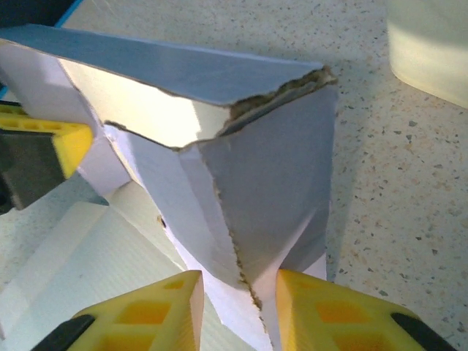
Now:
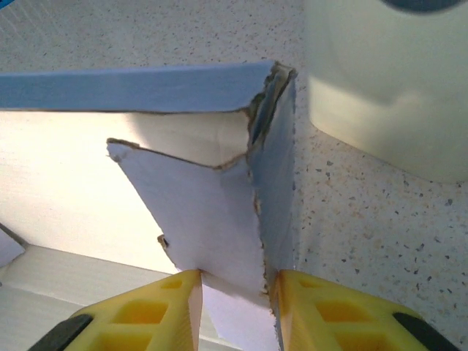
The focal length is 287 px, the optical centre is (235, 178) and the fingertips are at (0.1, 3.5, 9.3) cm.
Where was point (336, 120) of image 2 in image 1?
[426, 72]
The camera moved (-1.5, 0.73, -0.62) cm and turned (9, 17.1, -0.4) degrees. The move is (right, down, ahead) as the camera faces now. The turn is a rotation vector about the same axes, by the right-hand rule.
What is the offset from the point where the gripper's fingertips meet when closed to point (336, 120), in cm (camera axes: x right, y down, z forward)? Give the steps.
Same point in image 1: (426, 72)
Lens distortion: small
Without the rotation = (426, 72) rotated by (-9, -17.1, 0.4) degrees = (316, 132)
Disparity in x = 316 - 336 = -20 px
Pixels from centre = 316 - 235 = 81 px
Depth = (focal length · move right - pixels from centre · move ahead) / disparity = (287 · (-1.5) - 81 · (-0.62)) / (-20) = (-430.5 - (-50.22)) / (-20) = -380.28 / (-20) = 19.0 cm
Right of the camera = (x - centre x) · depth / focal length = (336 - 235) · 19.0 / 287 = 6.7 cm
Down from the camera = (y - centre y) · depth / focal length = (120 - 178) · 19.0 / 287 = -3.8 cm
Offset = (right, down, depth) - fingertips = (6.7, -3.8, 19.0) - (0.1, 3.5, 9.3) = (6.6, -7.3, 9.7) cm
Between the fingers? no
